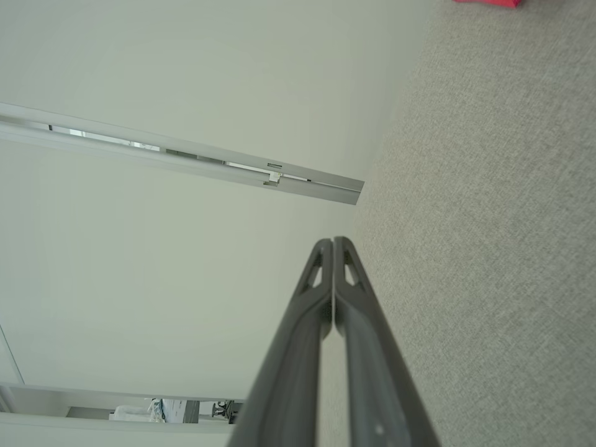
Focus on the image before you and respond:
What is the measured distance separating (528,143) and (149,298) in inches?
41.54

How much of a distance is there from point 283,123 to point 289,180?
5.71 inches

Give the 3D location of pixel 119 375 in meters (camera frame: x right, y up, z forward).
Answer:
(-0.667, -0.571, 1.187)

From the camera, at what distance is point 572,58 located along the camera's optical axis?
141 mm

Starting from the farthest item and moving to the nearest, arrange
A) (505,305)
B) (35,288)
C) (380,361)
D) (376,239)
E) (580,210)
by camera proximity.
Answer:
(35,288), (376,239), (505,305), (580,210), (380,361)

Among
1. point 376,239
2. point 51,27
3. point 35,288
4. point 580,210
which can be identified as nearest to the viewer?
point 580,210

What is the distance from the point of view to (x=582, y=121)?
5.18 inches

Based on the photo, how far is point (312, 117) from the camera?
70.5cm

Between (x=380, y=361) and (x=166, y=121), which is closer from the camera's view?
(x=380, y=361)

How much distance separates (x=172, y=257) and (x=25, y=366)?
0.796m

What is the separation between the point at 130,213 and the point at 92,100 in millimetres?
280

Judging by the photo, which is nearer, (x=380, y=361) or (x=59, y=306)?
(x=380, y=361)

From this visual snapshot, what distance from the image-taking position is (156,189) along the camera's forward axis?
2.626 ft

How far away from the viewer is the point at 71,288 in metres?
0.955

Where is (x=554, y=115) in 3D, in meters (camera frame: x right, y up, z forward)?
(0.133, 0.056, 0.147)

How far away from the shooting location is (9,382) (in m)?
1.149

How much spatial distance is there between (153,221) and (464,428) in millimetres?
841

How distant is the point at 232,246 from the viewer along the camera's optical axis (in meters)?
0.895

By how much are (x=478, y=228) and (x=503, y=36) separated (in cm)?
13.2

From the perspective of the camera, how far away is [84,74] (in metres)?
0.658

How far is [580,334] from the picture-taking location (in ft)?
0.392

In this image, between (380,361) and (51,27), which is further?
(51,27)

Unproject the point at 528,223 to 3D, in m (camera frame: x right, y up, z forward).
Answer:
(0.121, 0.000, 0.152)
